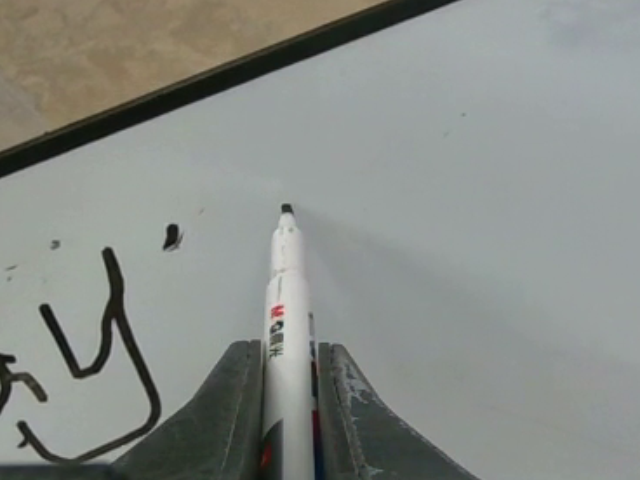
what is distance between the slim marker at <284, 301> and the whiteboard at <630, 153> Answer: 10.2 cm
I'd like the distance from the camera to the whiteboard at <630, 153>. Answer: 19.2 cm
How far apart, point to point, are the surface at <406, 444> and the surface at <435, 468>? Answer: 0.8 cm
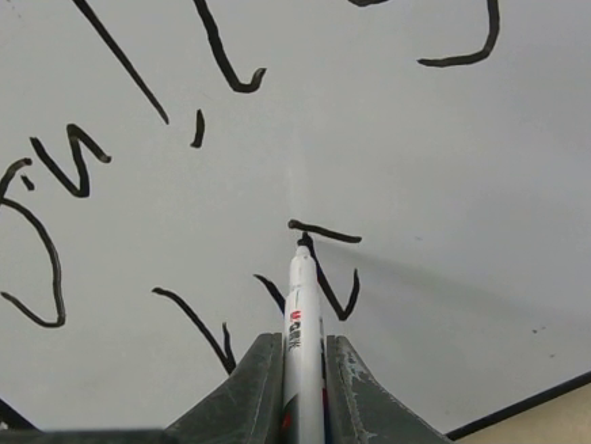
what is distance between the surface at <102, 52> and the surface at <548, 186> Answer: 14.3 cm
I'd like the distance from the camera to the marker at <304, 317>. Answer: 14.7 cm
How far apart, point to point, are the surface at <267, 45> and the marker at <304, 317>? Answer: 7.7 cm
